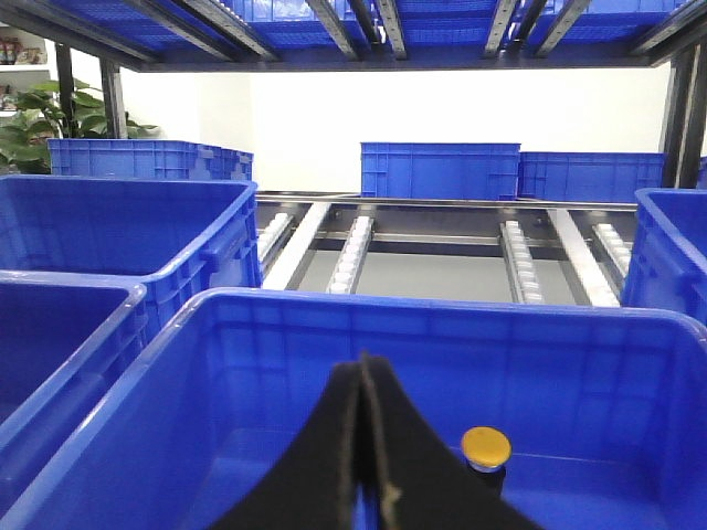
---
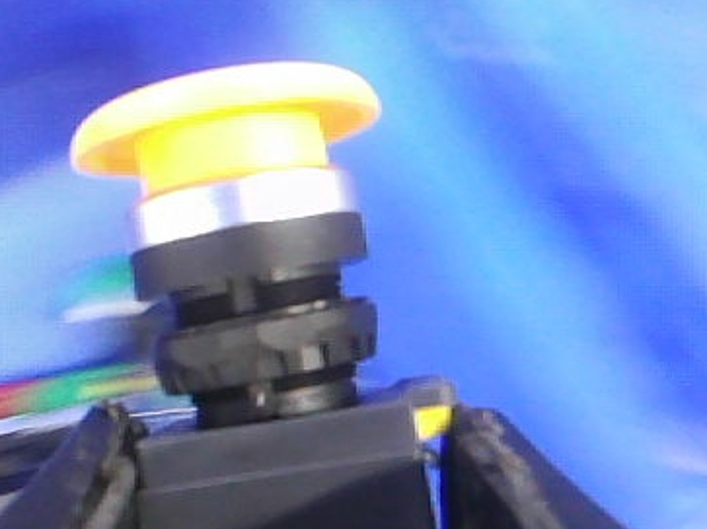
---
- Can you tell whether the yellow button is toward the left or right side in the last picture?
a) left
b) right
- a
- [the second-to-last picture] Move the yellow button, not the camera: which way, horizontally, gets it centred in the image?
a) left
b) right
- a
